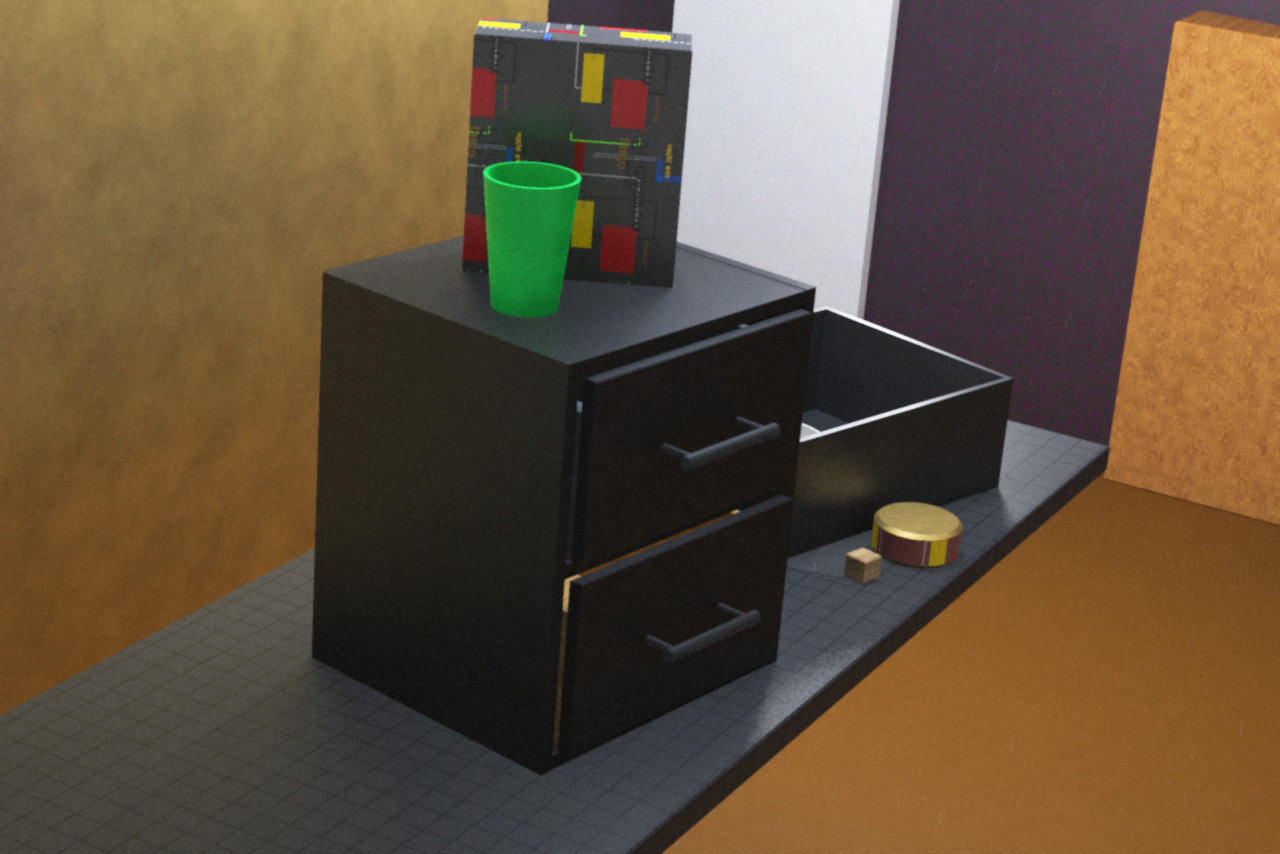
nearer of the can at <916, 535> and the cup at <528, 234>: the cup
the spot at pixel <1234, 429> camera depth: 4.6 m
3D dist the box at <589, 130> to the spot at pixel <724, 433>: 0.3 m
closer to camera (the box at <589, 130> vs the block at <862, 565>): the box
